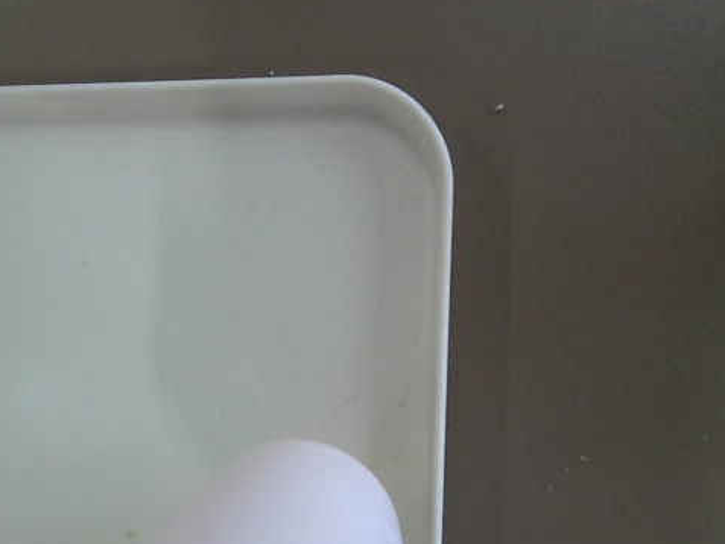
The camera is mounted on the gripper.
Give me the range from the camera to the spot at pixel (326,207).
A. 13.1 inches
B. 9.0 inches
B.
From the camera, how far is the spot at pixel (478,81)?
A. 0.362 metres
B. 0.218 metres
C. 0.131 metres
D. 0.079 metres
B.
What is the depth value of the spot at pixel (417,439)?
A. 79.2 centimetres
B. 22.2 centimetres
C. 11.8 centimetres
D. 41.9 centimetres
B.
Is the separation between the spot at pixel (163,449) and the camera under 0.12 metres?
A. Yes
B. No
B.
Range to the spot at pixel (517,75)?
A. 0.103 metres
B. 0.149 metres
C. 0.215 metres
C.
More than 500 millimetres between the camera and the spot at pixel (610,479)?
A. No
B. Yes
A.
